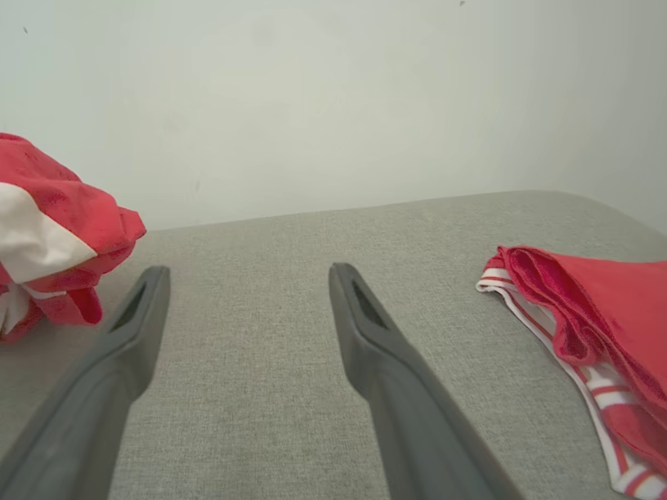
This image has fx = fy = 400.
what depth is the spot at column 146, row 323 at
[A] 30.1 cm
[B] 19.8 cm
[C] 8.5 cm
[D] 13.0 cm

C

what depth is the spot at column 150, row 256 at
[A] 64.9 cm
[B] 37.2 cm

B

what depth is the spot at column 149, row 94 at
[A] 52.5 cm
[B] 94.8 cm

A

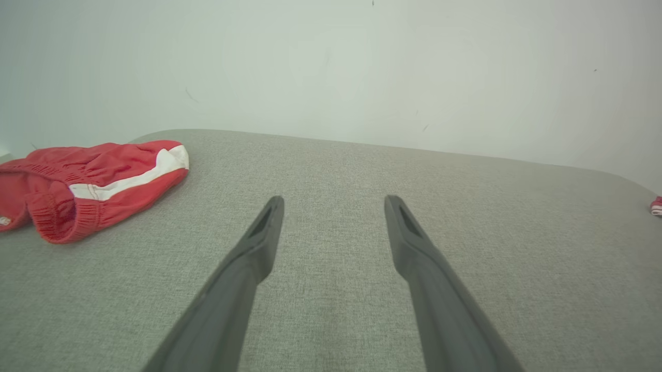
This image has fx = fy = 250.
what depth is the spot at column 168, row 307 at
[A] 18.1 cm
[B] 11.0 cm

A

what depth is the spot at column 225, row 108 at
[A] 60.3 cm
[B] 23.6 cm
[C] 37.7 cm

A

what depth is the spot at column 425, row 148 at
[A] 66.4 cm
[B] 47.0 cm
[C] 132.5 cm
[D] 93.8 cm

A

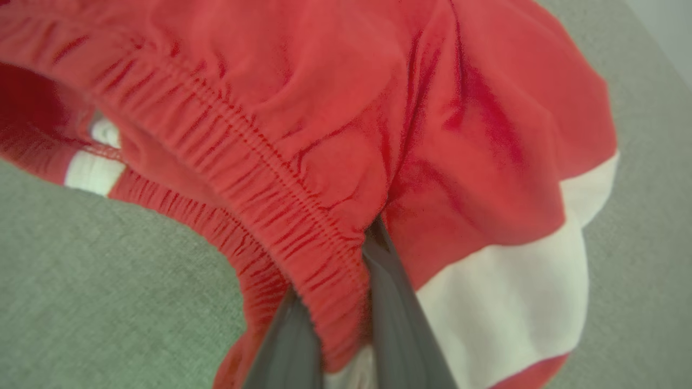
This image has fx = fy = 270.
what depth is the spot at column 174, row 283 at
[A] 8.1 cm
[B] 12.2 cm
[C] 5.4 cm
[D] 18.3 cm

A

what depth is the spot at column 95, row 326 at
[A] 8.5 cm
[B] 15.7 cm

A

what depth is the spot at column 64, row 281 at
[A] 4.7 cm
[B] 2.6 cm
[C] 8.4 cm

C

